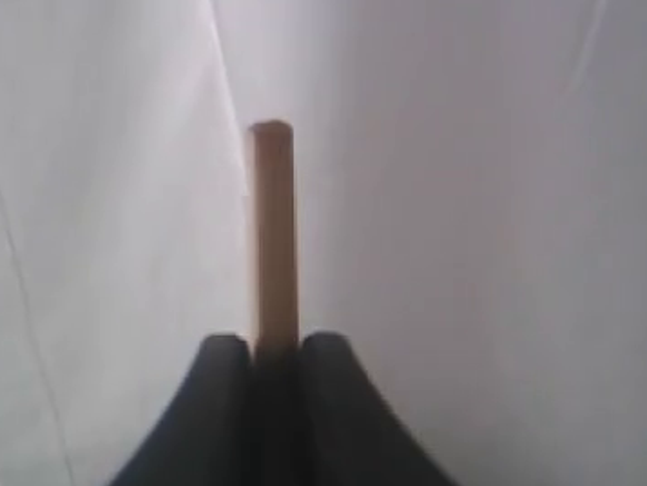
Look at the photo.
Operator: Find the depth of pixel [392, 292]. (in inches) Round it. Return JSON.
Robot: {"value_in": 19}
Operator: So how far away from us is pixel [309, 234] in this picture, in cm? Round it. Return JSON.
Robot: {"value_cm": 47}
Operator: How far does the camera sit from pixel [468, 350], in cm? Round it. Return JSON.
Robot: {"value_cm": 49}
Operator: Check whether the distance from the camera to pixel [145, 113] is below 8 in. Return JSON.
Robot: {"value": false}
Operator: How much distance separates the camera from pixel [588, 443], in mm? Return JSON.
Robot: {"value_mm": 500}
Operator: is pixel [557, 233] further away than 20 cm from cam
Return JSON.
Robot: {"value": true}
